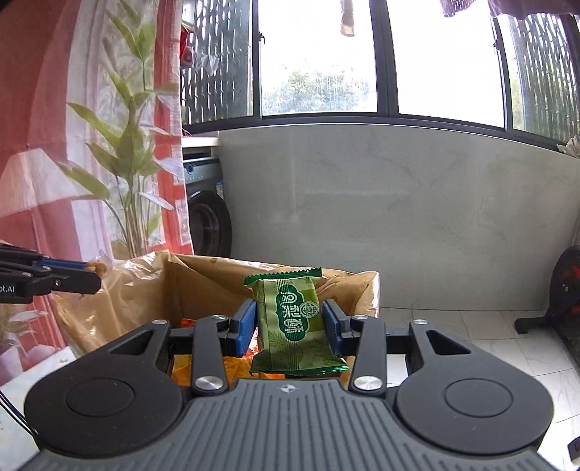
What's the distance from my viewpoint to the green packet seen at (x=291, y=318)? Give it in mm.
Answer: Approximately 134 millimetres.
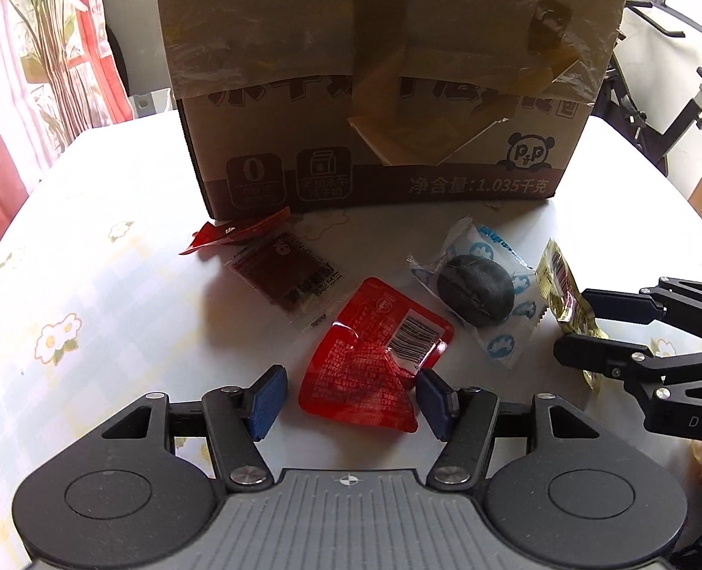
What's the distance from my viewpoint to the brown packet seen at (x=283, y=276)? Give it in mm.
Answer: Approximately 206 millimetres.
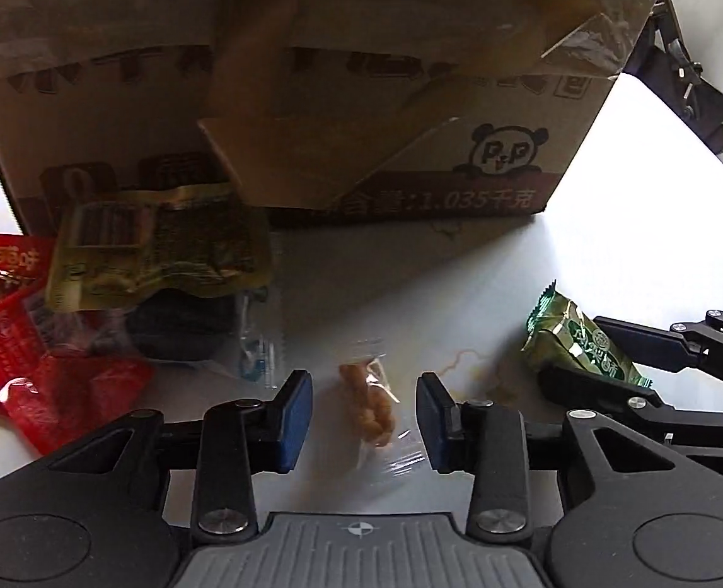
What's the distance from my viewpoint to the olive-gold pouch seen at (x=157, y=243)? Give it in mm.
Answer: Approximately 165 millimetres.
